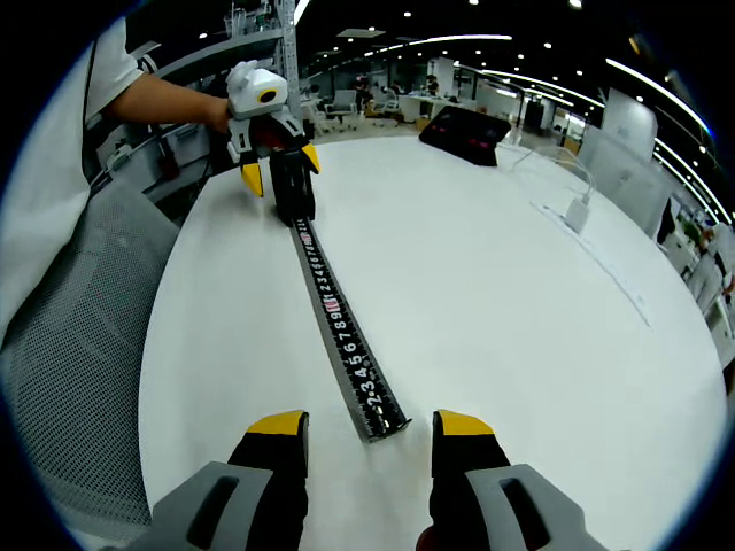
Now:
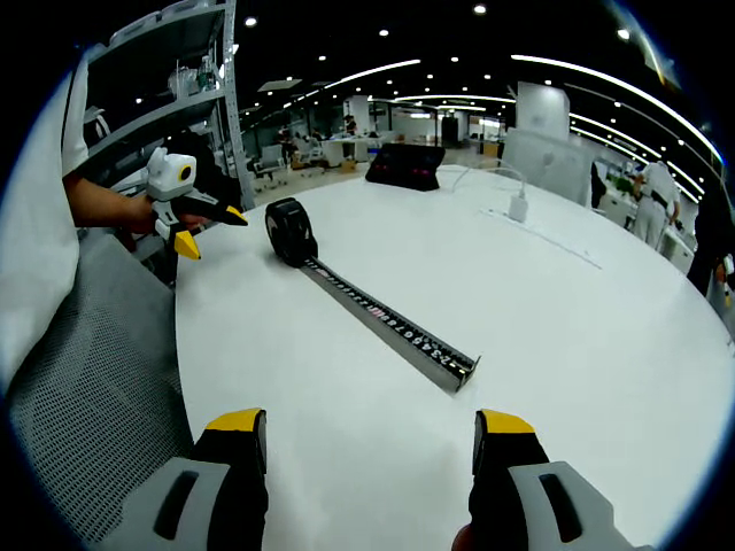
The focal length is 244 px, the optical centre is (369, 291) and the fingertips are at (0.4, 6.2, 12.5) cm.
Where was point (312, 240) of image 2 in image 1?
[311, 198]
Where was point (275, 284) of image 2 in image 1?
[259, 240]
